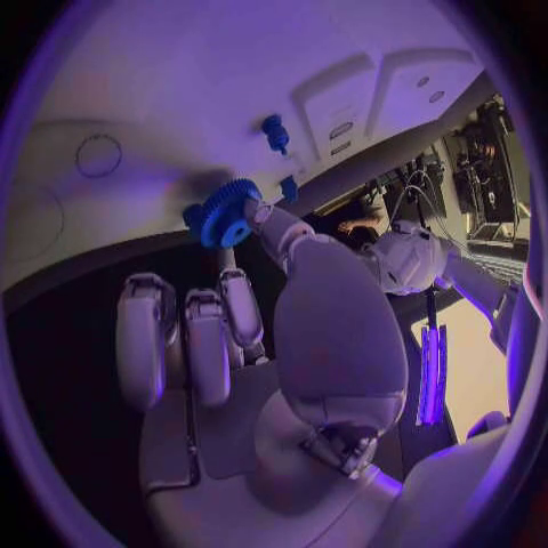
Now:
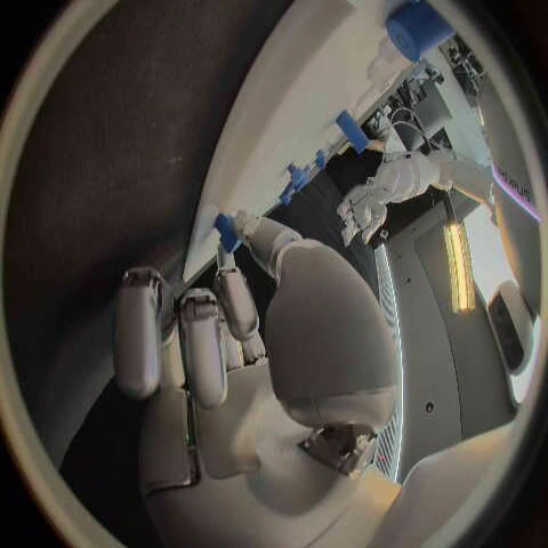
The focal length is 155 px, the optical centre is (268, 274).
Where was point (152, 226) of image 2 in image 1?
moved
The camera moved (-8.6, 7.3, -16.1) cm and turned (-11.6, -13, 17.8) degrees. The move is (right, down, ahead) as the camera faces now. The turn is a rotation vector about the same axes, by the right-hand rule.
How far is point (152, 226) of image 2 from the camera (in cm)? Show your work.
Same point in image 1: it moved, so can't triangulate
Estimated depth ≈ 7.3 cm
